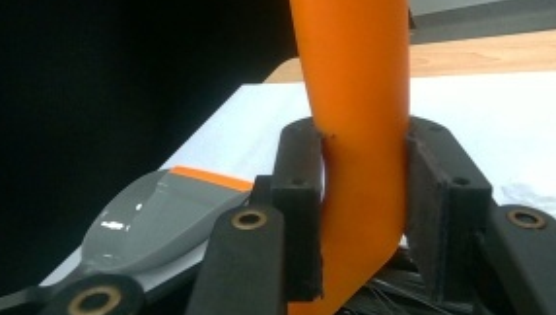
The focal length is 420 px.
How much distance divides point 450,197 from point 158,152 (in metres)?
1.055

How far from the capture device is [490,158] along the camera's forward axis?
11.61 inches

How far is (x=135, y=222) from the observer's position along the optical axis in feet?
1.669

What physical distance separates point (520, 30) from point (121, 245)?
1602 mm

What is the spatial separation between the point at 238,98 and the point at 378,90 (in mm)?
561

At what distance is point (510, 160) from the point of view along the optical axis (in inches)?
11.22

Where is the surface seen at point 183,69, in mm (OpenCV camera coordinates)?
(-240, -229, 1107)

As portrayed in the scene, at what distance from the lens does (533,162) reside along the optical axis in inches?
10.74

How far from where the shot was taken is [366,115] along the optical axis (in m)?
0.089

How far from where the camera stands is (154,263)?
41.3cm

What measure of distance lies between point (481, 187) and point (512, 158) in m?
0.251

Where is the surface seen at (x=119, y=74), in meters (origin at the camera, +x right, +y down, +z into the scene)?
(-0.363, -0.193, 1.009)

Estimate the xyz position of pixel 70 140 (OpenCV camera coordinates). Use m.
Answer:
(-0.442, -0.038, 0.958)

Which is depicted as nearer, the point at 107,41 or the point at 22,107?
the point at 22,107

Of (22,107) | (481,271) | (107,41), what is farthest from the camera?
(107,41)

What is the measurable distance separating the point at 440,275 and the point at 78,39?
3.374ft

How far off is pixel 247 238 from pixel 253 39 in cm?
122.2

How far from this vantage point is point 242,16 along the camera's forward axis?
1203 millimetres

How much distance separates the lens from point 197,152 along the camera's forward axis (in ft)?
1.872

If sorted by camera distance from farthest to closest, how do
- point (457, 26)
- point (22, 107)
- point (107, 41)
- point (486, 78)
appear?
point (457, 26) > point (107, 41) > point (22, 107) > point (486, 78)

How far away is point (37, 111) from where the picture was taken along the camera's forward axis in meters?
0.917

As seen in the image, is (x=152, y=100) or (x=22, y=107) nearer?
(x=22, y=107)

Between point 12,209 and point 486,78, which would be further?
point 12,209
